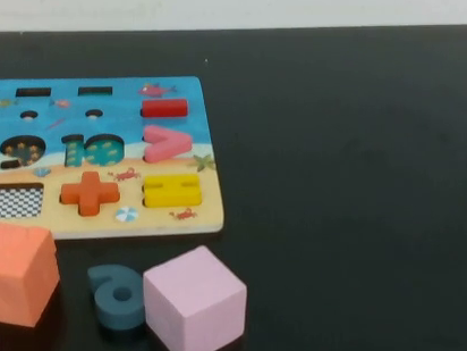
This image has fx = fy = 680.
For my lab report, what is the width of the lilac cube?
(1) 6 cm
(2) 10 cm
1

